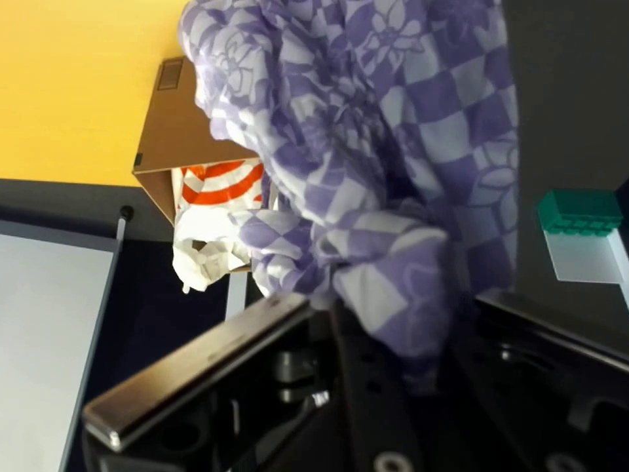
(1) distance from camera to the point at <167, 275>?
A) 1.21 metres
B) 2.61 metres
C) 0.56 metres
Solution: B
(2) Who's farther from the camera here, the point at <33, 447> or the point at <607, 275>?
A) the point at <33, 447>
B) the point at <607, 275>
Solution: B
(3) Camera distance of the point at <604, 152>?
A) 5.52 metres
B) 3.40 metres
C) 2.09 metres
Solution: C
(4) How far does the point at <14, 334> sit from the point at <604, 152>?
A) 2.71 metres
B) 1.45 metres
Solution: A
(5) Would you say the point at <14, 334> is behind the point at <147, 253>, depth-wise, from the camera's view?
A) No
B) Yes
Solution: A
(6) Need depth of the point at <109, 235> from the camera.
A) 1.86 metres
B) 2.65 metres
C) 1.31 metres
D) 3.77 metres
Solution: B
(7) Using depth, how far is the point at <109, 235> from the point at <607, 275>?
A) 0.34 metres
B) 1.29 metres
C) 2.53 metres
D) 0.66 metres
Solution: C
